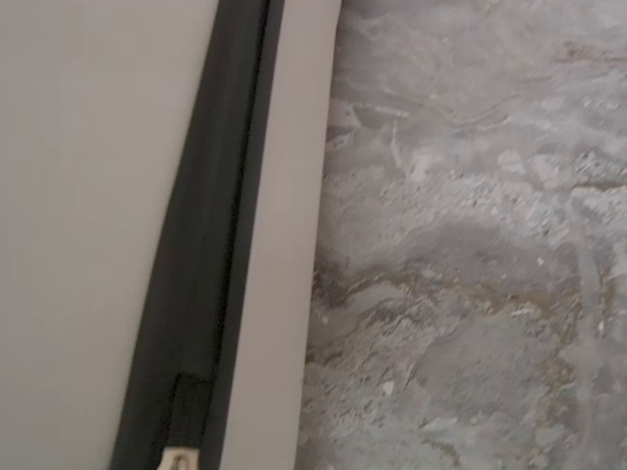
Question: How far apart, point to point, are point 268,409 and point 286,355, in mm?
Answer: 25 mm

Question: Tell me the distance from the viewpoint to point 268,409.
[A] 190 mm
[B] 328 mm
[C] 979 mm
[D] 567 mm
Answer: A

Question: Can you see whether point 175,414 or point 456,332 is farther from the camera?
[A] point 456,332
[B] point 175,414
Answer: A

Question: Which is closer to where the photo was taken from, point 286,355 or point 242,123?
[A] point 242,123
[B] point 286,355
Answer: A

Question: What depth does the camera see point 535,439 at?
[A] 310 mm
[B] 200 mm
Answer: B

